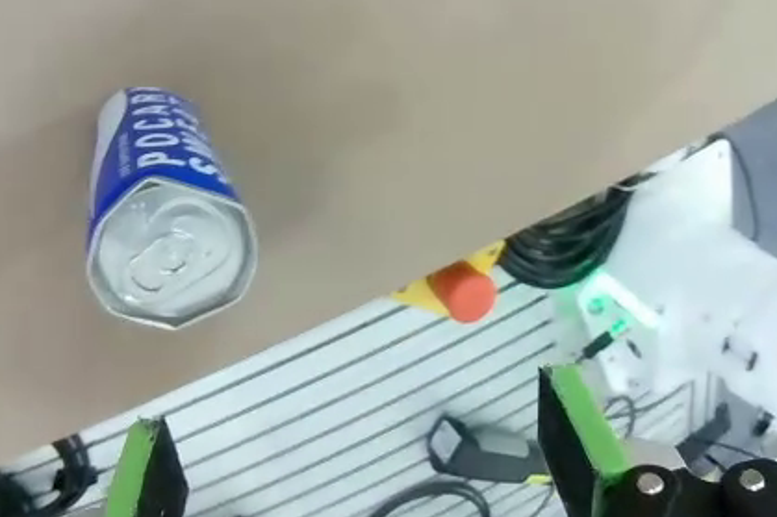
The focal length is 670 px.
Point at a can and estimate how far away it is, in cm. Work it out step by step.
Position in the image: (171, 236)
Opposite edges: (91, 208), (243, 208)
Span in pixels = 243 - 91 = 152 px
Real span: about 4.8 cm
Distance from the camera = focal length * real span / span in pixels = 670 * 4.8 / 152 = 21.2 cm
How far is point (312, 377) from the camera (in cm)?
55.7
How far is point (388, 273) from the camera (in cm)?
39.3
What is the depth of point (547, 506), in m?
0.735
